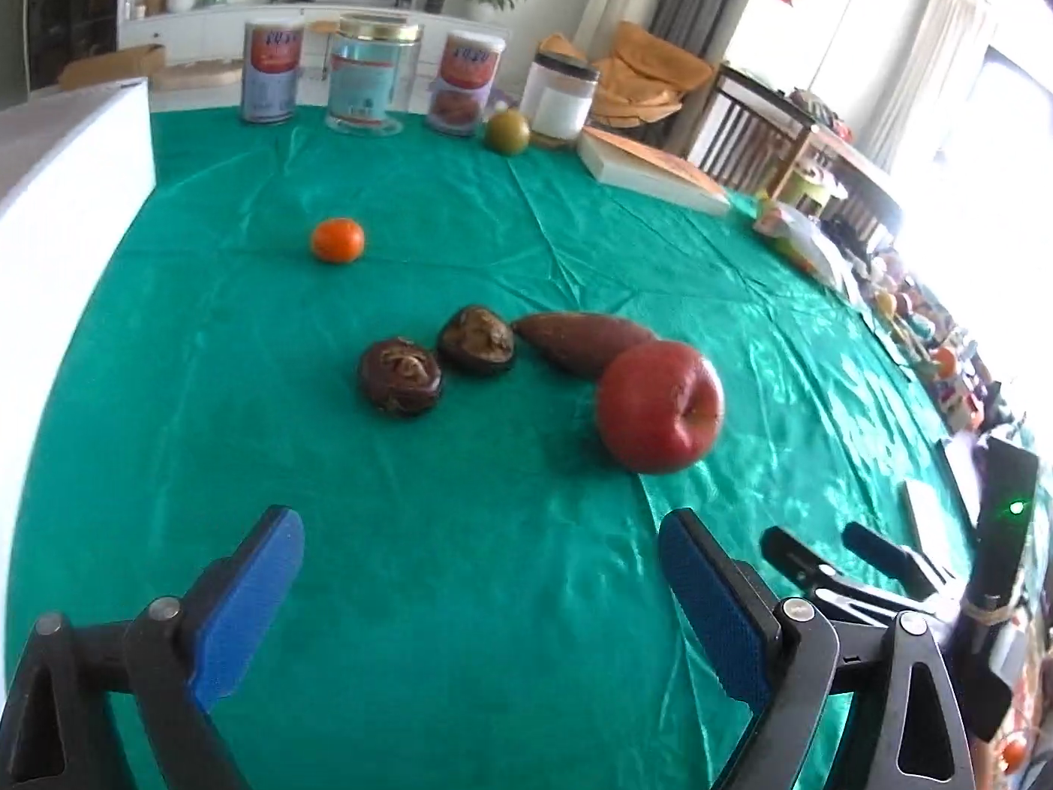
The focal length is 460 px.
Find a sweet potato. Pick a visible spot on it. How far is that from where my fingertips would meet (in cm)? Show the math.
Where the fingertips would meet: at (477, 502), depth: about 13.1 cm
Sweet potato: at (582, 342), depth: about 25.0 cm
Forward = object depth - fingertip depth = 25.0 - 13.1 = 11.9 cm
Right of the fingertips: about 5.8 cm
Down from the fingertips: about -5.6 cm
Straight-line distance = sqrt(forward^2 + right^2 + down^2) = sqrt(11.9^2 + 5.8^2 + (-5.6)^2) = 14.4 cm
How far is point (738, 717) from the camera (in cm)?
15.5
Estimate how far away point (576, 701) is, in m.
0.155
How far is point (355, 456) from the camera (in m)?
0.204
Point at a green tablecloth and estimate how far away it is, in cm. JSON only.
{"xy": [485, 637], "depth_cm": 16.7}
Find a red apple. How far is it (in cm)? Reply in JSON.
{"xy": [661, 406], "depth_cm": 19.4}
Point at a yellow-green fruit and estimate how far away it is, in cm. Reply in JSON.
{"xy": [509, 132], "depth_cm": 44.0}
